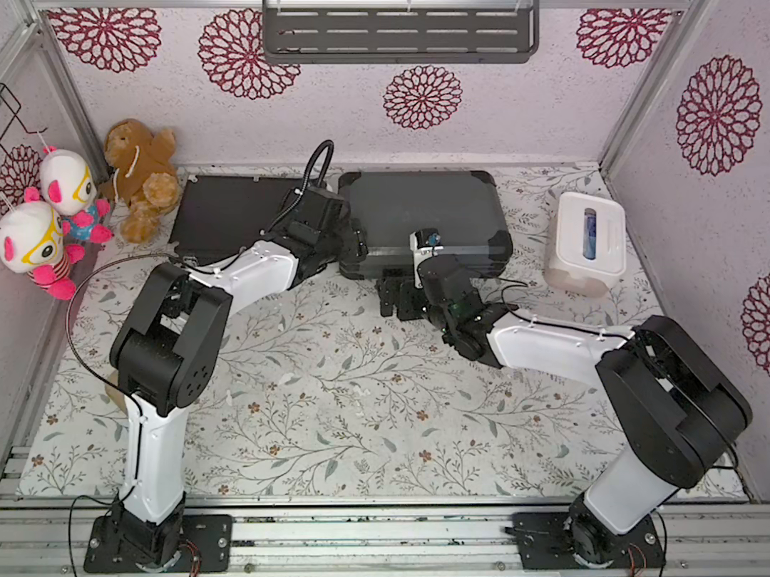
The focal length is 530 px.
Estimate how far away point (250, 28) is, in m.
1.014
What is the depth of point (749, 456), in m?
0.869
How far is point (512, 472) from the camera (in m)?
0.821
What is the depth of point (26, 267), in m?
0.861
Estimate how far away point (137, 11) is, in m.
0.990
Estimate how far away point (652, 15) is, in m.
1.000
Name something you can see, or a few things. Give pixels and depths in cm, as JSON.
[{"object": "aluminium mounting rail", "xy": [386, 540], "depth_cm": 76.9}, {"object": "white tissue box", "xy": [589, 252], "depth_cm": 100.2}, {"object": "brown teddy bear", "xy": [144, 184], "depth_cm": 100.6}]
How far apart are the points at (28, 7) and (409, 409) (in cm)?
96.2
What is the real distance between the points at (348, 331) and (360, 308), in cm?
5.4
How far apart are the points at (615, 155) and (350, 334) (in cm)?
76.3
